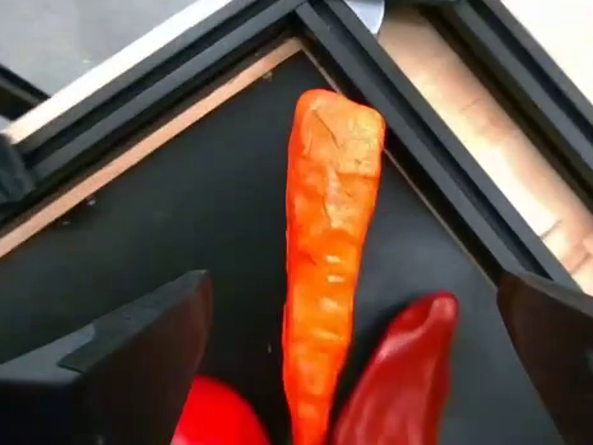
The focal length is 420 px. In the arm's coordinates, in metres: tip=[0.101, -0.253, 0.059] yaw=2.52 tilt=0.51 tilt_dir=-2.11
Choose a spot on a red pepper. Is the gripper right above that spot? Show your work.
Red pepper: pixel (399, 356)
Spot straight below the gripper: (358, 284)
Gap right in the picture ≈ 0.016 m
Gap up in the picture ≈ -0.026 m
Picture right, in the arm's axes = (cos(yaw), sin(yaw)) = (cos(2.52), sin(2.52)) = (-0.813, 0.582)
Picture up, in the arm's axes = (-sin(yaw), cos(yaw)) = (-0.582, -0.813)
Move = gap right × picture right + gap up × picture up = 0.016 × (-0.813, 0.582) + (-0.026) × (-0.582, -0.813) = (0.002, 0.030) m
Target = tip + move = (0.101, -0.253) + (0.002, 0.030) = (0.103, -0.223) m
Distance to move = √(0.002² + 0.030²) = 0.030 m
Lined up (within 0.02 m)? 0.030 ≥ 0.02, so no
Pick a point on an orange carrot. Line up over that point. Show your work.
Orange carrot: pixel (323, 267)
Spot straight below the gripper: (358, 284)
Gap right in the picture ≈ -0.012 m
Gap up in the picture ≈ 0.006 m
Picture right, in the arm's axes = (cos(yaw), sin(yaw)) = (cos(2.52), sin(2.52)) = (-0.813, 0.582)
Picture up, in the arm's axes = (-sin(yaw), cos(yaw)) = (-0.582, -0.813)
Move = gap right × picture right + gap up × picture up = -0.012 × (-0.813, 0.582) + 0.006 × (-0.582, -0.813) = (0.006, -0.012) m
Target = tip + move = (0.101, -0.253) + (0.006, -0.012) = (0.107, -0.265) m
Distance to move = √(0.006² + (-0.012)²) = 0.013 m
Lined up before the move (within 0.02 m)? 0.013 < 0.02, so yes
